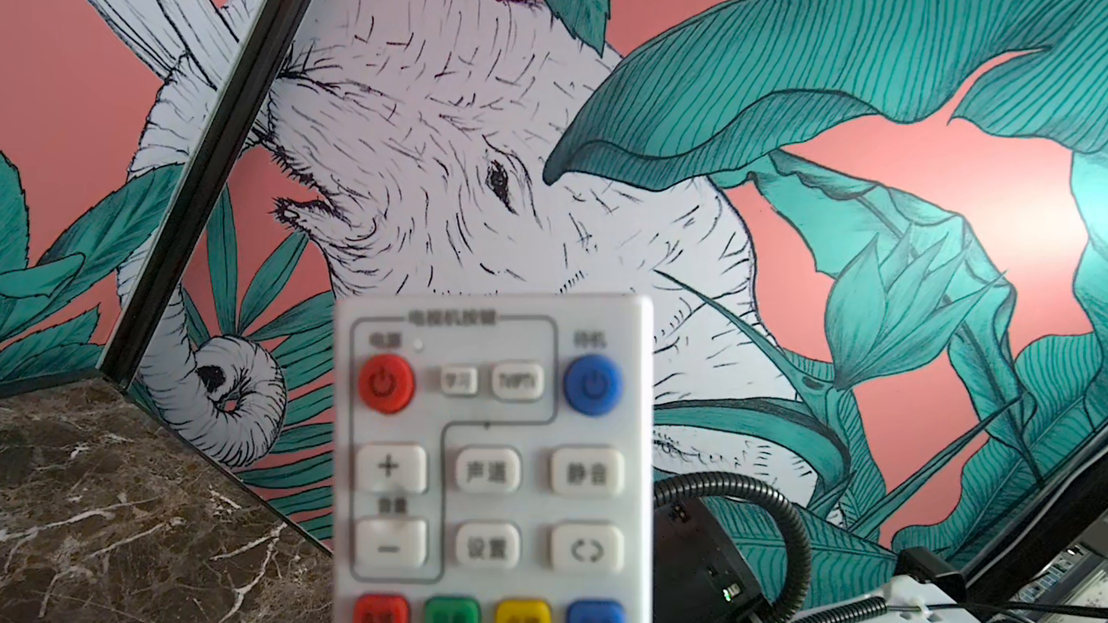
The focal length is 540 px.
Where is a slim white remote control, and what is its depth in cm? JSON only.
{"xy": [495, 394], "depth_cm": 8.0}
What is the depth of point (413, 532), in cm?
7.9
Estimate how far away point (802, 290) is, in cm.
60.3
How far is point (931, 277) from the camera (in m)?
0.58
